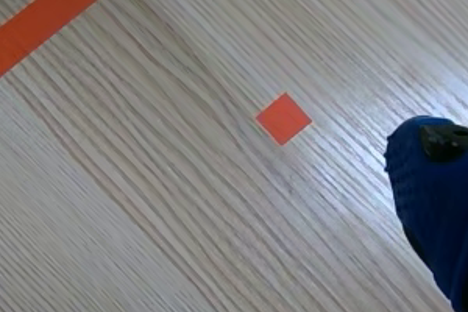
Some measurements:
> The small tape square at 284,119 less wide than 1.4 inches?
yep
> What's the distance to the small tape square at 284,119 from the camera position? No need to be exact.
Close to 30 centimetres.
